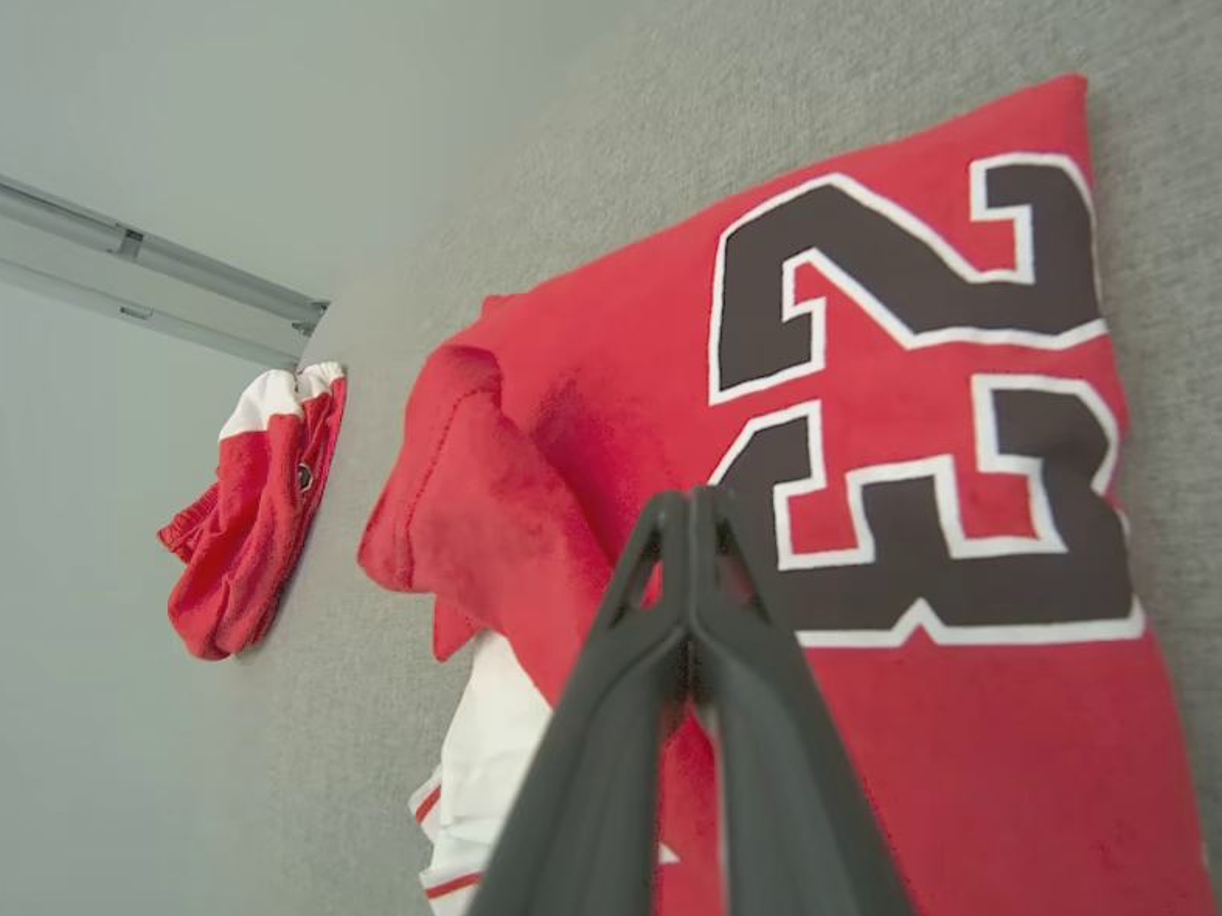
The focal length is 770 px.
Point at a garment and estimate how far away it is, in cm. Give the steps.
Pixel: (233, 534)
Endpoints: (186, 643), (302, 370)
Size in pixels = √((302 − 186)² + (643 − 370)²) = 297 px
Real size ≈ 18.4 cm
Distance from the camera = focal length × real size ÷ size in pixels = 770 × 18.4 ÷ 297 = 47.7 cm
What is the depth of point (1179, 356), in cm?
13.8
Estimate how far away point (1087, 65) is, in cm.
16.8
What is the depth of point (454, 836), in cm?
22.9
